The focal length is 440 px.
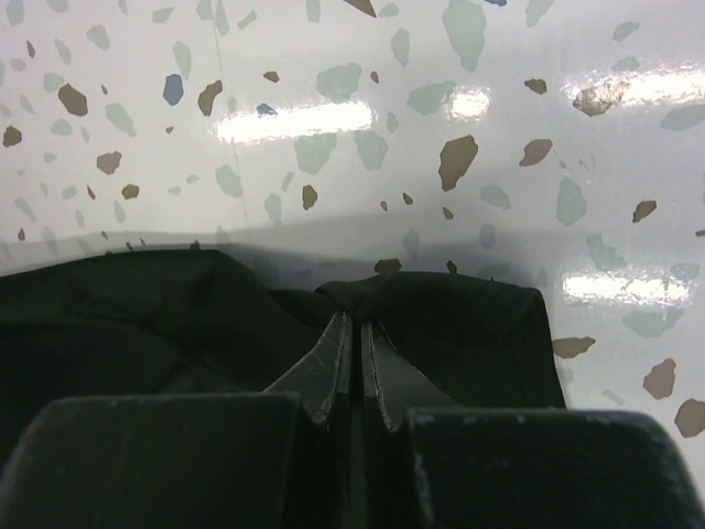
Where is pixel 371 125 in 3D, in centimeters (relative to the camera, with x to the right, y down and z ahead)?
(0.5, -6.5, 19.4)

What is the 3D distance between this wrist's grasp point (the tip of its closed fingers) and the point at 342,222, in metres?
0.078

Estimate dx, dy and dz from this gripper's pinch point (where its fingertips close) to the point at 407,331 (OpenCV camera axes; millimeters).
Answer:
(22, 9, 48)

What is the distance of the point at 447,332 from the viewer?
7.90 inches

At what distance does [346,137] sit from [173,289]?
13.6cm

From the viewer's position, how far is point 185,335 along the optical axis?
0.261 m

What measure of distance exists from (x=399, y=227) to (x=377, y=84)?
0.210ft

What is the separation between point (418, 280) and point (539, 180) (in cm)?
6.5

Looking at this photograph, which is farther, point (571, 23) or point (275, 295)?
point (275, 295)

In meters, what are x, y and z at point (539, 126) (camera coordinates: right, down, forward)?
(0.071, -0.058, 0.173)

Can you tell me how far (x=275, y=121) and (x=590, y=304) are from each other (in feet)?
0.549

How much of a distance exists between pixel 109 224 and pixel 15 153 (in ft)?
0.255

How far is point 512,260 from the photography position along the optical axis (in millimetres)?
194

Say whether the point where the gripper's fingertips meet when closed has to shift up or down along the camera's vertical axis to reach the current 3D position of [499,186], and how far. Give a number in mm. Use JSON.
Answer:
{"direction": "up", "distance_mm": 54}

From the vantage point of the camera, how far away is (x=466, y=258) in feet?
0.658

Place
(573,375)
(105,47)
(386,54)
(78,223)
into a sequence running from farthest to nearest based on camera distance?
(78,223) → (105,47) → (573,375) → (386,54)

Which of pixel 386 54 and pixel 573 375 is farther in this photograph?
pixel 573 375

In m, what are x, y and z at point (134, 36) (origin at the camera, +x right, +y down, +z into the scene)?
(-0.115, -0.119, 0.217)

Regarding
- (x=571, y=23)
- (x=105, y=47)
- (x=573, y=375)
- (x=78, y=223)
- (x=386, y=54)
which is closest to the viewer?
(x=571, y=23)

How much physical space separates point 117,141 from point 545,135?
223mm

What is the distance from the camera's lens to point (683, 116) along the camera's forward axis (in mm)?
157

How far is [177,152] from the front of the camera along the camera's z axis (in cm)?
23.2

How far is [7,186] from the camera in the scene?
0.283m

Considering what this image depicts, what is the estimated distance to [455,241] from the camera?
0.200 metres

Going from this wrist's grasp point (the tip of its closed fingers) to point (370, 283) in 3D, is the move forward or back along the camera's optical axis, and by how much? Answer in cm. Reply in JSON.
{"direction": "forward", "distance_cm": 5.9}

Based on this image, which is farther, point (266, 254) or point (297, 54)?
point (266, 254)

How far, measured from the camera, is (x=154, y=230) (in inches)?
10.03
